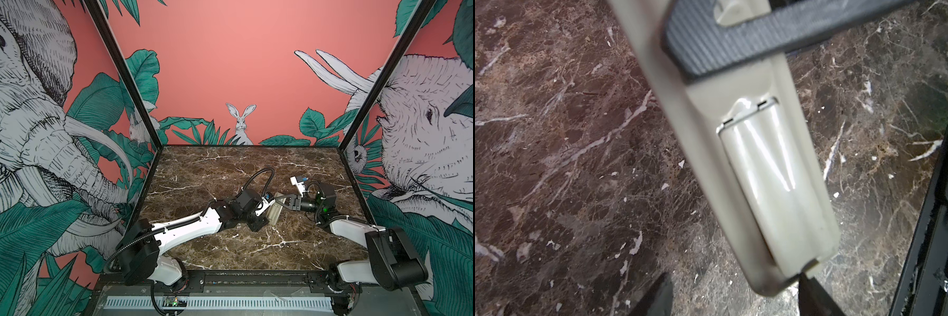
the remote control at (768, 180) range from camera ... 8 cm
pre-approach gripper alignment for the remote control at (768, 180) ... right: 1 cm, up: 5 cm
